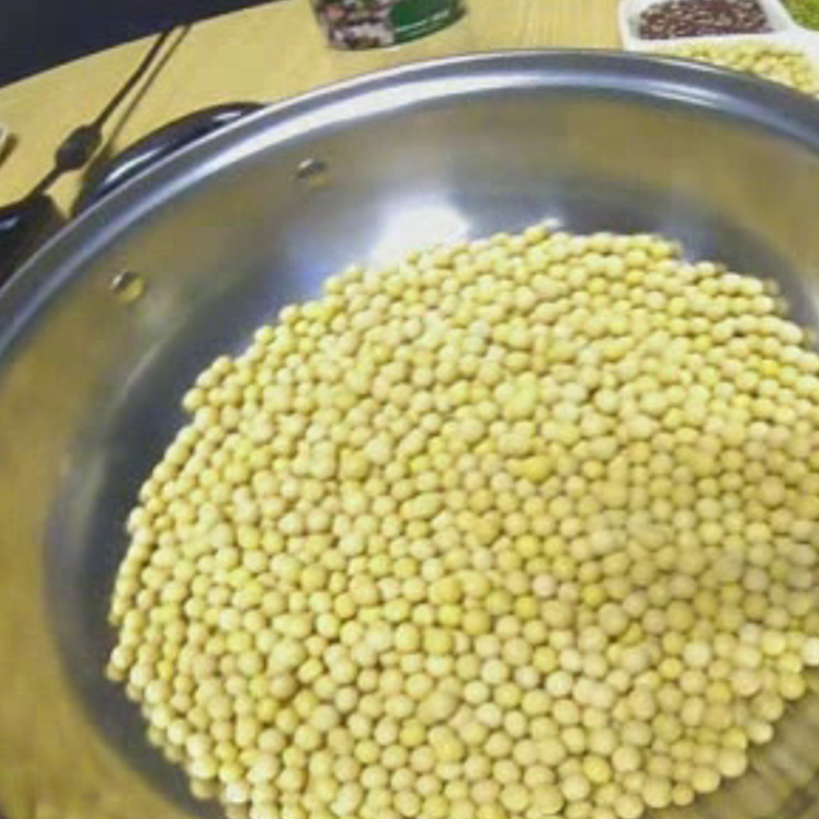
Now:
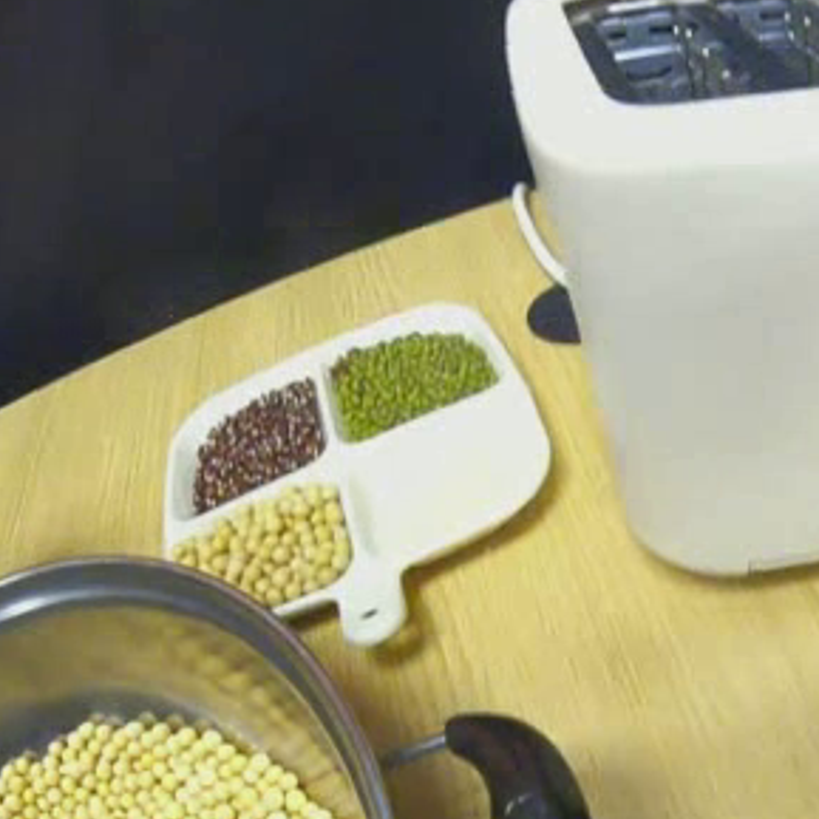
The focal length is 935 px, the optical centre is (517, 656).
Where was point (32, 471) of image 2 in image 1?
hidden
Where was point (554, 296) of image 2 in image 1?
out of view
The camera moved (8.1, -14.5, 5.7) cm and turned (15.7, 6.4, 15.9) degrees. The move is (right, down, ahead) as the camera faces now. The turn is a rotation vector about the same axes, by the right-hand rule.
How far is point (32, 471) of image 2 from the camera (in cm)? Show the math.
In image 1: hidden, so can't triangulate
Depth by eye: about 45.1 cm
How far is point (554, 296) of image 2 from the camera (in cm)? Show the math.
In image 1: out of view, so can't triangulate
Depth by eye: about 40.3 cm
